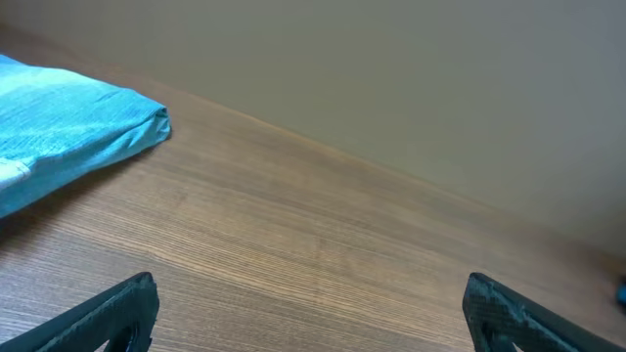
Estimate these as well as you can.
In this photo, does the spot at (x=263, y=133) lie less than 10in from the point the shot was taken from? no
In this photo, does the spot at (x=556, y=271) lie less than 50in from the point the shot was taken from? yes
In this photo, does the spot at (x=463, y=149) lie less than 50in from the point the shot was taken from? yes
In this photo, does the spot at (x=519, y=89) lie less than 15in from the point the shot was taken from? no
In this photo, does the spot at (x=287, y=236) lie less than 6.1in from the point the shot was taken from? no
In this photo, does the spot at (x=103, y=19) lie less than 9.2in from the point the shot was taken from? no
